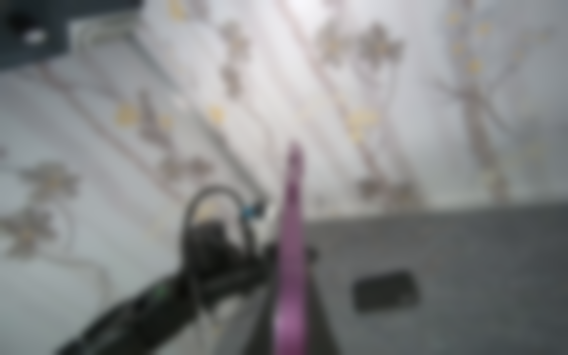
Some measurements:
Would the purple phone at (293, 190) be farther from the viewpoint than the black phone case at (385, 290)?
no
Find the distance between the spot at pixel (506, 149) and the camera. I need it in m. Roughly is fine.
0.46 metres
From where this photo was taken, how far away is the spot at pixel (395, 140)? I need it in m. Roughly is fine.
0.56 metres
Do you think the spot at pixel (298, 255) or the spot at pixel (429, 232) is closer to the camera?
the spot at pixel (298, 255)
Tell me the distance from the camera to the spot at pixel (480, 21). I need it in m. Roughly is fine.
0.36 metres
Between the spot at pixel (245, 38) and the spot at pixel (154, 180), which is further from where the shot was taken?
the spot at pixel (154, 180)
